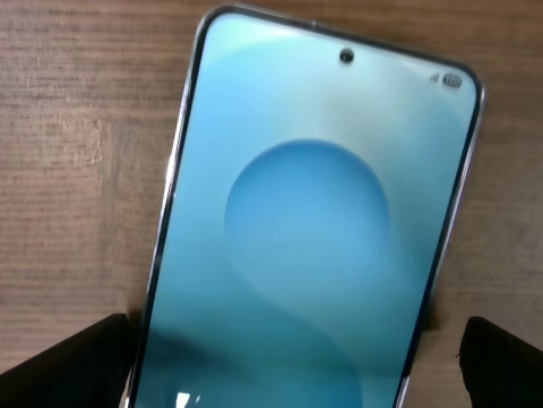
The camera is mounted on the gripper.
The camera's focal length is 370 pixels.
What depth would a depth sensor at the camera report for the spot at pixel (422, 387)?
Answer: 102mm
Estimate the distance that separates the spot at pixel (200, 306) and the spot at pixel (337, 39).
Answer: 74mm
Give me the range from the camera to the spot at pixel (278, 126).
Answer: 89mm
